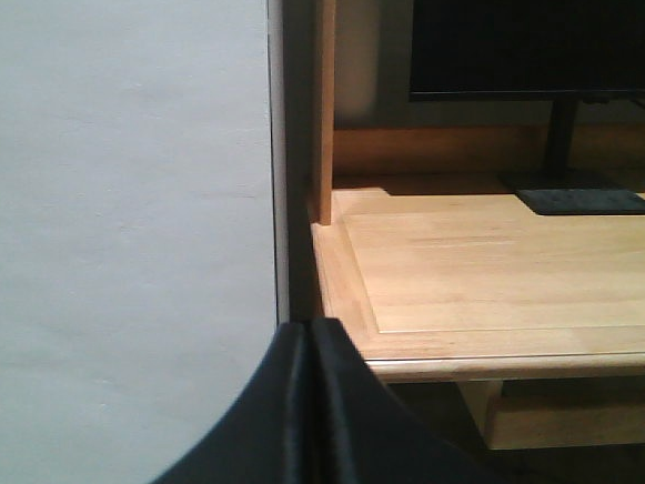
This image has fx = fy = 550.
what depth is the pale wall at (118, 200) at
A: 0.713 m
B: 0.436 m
A

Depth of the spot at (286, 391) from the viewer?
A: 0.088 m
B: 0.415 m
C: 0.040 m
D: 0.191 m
A

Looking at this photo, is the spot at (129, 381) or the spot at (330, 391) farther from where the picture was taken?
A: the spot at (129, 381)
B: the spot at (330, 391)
A

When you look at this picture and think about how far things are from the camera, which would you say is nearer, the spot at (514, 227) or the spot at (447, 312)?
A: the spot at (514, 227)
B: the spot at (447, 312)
B

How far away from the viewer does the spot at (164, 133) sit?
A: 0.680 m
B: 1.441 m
A

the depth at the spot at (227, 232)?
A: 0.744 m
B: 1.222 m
A

